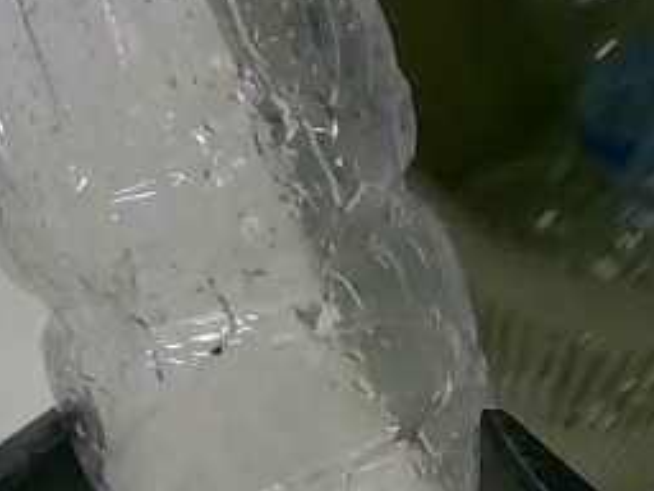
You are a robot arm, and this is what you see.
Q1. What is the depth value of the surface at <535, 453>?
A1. The surface at <535, 453> sits about 11.9 centimeters away.

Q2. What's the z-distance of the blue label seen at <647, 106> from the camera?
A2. Roughly 40.4 centimeters.

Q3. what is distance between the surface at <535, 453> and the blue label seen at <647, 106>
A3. Just about 31.4 centimeters.

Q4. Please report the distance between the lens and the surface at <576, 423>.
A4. Roughly 29.4 centimeters from the viewpoint.

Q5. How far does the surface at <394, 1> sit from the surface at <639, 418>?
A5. Just about 21.6 centimeters.

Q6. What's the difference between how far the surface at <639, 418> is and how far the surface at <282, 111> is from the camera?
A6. The surface at <639, 418> is farther by 15.4 centimeters.

